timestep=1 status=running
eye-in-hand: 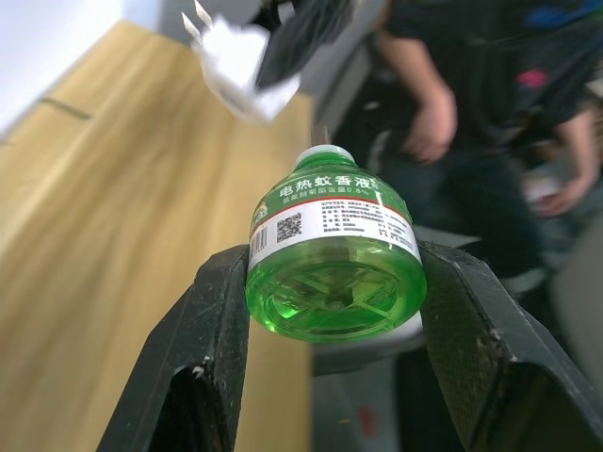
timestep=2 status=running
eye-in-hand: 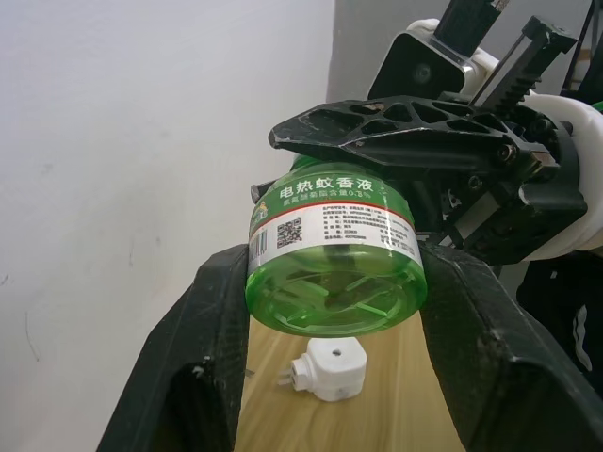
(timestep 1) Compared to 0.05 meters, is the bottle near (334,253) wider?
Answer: no
